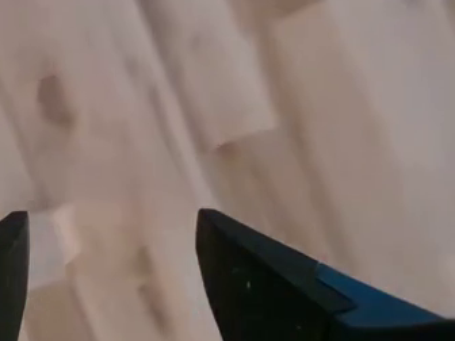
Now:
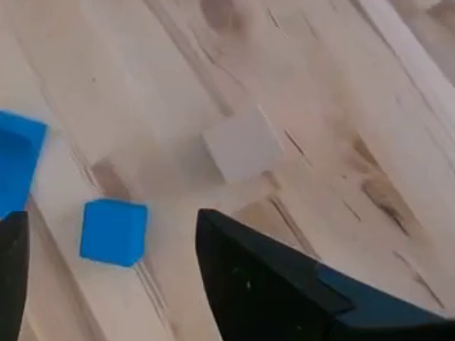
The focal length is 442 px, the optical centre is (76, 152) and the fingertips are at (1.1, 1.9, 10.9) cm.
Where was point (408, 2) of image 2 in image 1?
[201, 136]
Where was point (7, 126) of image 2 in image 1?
out of view
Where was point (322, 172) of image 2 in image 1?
[111, 270]
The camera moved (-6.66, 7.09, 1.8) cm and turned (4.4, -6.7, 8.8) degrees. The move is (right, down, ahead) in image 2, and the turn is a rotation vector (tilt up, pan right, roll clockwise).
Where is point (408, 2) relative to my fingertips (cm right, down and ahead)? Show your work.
Match in image 1: (201, 136)
Lens distortion: small
With the camera's turn undone = (201, 136) rotated by (-4.4, 6.7, -8.8) degrees = (257, 146)
Parallax in x = 257 − 408 = -151 px
Pixels from centre = 257 − 76 = 181 px
Depth = (focal length × move right − pixels from centre × move ahead) ÷ parallax = (442 × (-6.66) − 181 × 1.8) ÷ (-151) = (-2943.72 − 325.8) ÷ (-151) = -3269.52 ÷ (-151) = 21.7 cm
Right of the camera ≈ 16.5 cm
Down from the camera ≈ -7.5 cm
From the fingertips = (right, down, depth) − fingertips = (16.5, -7.5, 21.7) − (1.1, 1.9, 10.9) = (15.4, -9.4, 10.8) cm
If I closed now, would that point be between the fingertips? no
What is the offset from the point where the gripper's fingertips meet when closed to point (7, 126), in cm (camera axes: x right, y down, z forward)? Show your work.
Match in image 1: out of view, so can't triangulate
Depth ≈ 26.2 cm
Right of the camera = (x − centre x) × depth ÷ focal length = (7 − 76) × 26.2 ÷ 442 = -4.1 cm
Down from the camera = (y − centre y) × depth ÷ focal length = (126 − 152) × 26.2 ÷ 442 = -1.5 cm
From the fingertips = (right, down, depth) − fingertips = (-4.1, -1.5, 26.2) − (1.1, 1.9, 10.9) = (-5.2, -3.4, 15.3) cm
If I closed now, would that point be between the fingertips? no
